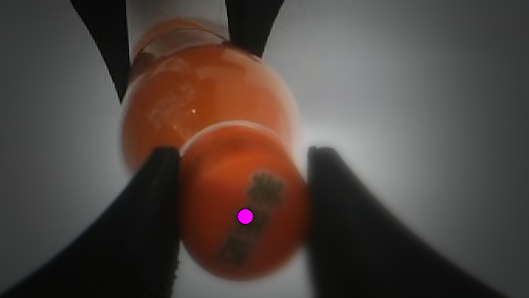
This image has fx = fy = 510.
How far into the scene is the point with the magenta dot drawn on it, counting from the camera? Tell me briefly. Its depth is about 0.105 m.
